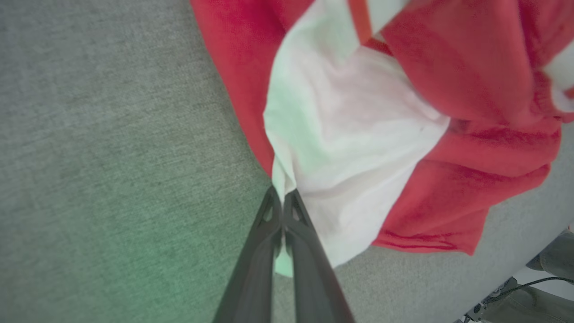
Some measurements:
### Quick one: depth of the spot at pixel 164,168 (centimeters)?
9.4 centimeters.

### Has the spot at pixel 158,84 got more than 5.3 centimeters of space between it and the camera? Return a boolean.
True

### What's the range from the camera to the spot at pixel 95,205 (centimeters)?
8.8 centimeters.

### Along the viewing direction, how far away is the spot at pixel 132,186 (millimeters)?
91 millimeters.

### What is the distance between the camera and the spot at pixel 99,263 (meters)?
0.090 meters.

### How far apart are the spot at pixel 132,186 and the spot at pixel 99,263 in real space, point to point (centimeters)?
3.6 centimeters.

